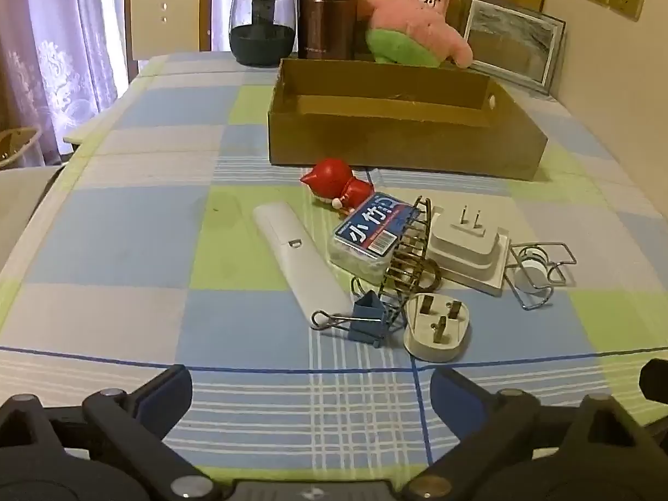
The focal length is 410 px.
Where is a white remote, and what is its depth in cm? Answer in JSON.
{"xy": [312, 282], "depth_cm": 32.6}
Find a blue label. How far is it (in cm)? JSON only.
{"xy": [372, 228], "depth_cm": 34.2}
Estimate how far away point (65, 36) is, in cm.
130.4
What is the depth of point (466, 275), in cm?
33.7
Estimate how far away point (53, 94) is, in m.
1.486
